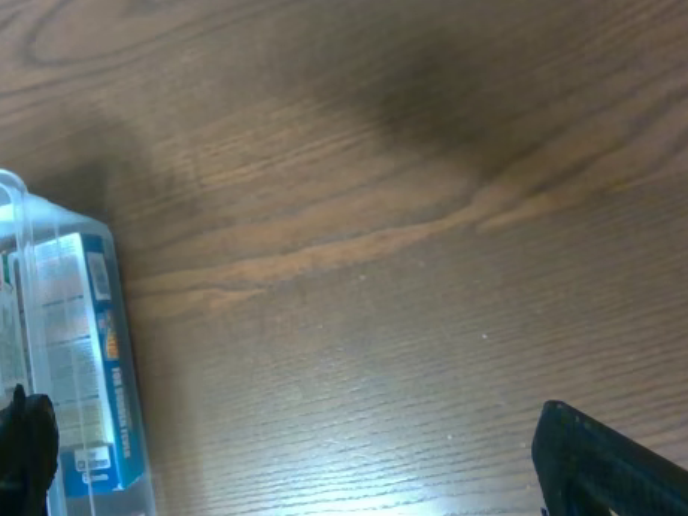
- How much distance separates the camera from point column 121, row 276? Answer in centimetres. Roughly is fine.
- About 33 cm
- Straight-line distance, point column 346, row 127 to point column 99, row 346? Answer in centimetres. Roughly is fine.
- About 22 cm
- Along the viewing direction, how far away is point column 346, row 127? Answer in centimetres. Roughly is fine.
- About 32 cm
